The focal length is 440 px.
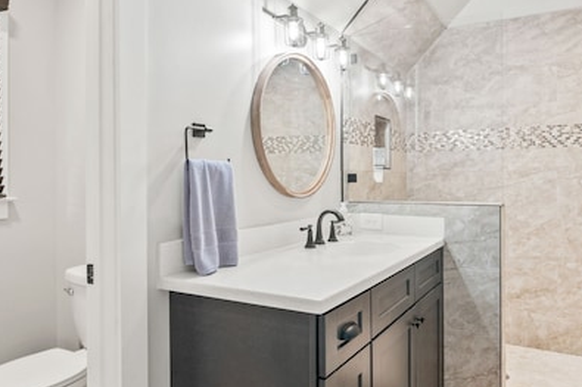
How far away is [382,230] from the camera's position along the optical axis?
2472 millimetres

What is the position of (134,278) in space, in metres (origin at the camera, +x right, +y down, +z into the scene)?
(-0.48, 0.26, 1.42)

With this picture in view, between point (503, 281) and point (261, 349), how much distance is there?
4.53 feet

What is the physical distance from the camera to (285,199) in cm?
215

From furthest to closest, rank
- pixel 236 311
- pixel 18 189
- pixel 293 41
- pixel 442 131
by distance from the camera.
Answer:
pixel 442 131, pixel 18 189, pixel 293 41, pixel 236 311

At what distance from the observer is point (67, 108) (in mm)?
2594

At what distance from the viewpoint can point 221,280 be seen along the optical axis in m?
1.45

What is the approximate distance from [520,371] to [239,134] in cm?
228

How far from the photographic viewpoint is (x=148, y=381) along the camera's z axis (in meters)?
1.47

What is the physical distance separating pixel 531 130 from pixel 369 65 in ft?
4.24

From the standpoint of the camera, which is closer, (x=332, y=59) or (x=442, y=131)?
(x=332, y=59)

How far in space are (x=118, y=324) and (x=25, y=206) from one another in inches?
59.8

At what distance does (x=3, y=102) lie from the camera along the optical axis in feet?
7.97

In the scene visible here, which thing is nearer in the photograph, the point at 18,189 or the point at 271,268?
the point at 271,268

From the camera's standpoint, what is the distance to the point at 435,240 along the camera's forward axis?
2142 mm

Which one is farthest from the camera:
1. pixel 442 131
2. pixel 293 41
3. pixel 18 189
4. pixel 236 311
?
pixel 442 131

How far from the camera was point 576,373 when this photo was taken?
8.68ft

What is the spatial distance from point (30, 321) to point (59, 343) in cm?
22

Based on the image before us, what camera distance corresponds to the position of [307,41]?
2256mm

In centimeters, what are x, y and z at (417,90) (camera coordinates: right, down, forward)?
(89, -73, 301)

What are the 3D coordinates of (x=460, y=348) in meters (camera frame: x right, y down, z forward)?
(0.86, 0.78, 2.20)

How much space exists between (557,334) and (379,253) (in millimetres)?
1898

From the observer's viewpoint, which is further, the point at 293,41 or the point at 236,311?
the point at 293,41
